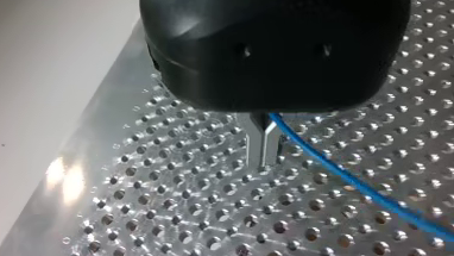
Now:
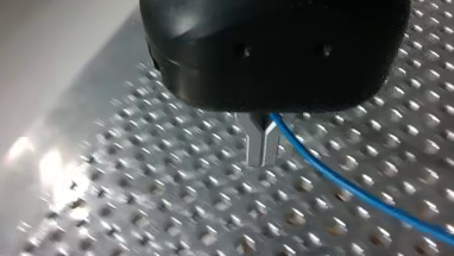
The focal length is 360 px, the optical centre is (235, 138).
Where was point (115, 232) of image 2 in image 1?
[142, 244]
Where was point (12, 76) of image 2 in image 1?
[30, 99]
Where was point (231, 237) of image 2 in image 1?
[233, 244]
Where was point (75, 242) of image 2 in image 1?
[108, 252]
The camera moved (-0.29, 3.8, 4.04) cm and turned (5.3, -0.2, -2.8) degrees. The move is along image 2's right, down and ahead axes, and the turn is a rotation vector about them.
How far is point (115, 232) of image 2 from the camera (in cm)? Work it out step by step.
In image 1: (142, 244)
Lens distortion: small
Without the rotation = (142, 244) rotated by (-5.3, 0.2, 2.8) degrees = (134, 276)
Parallax in y = 276 - 232 = 44 px
Pixels from centre = 276 - 138 = 138 px
Depth = (focal length * move down - pixels from centre * move ahead) / parallax = (360 * 3.8 - 138 * 4.04) / 44 = (1368 - 557.52) / 44 = 810.48 / 44 = 18.4 cm
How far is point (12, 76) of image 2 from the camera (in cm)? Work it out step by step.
In image 1: (30, 99)
Lens distortion: small
Without the rotation = (30, 99) rotated by (-5.3, 0.2, 2.8) degrees = (34, 123)
Parallax in y = 123 - 76 = 47 px
Pixels from centre = 123 - 138 = -15 px
Depth = (focal length * move down - pixels from centre * move ahead) / parallax = (360 * 3.8 - (-15) * 4.04) / 47 = (1368 - (-60.6)) / 47 = 1428.6 / 47 = 30.4 cm
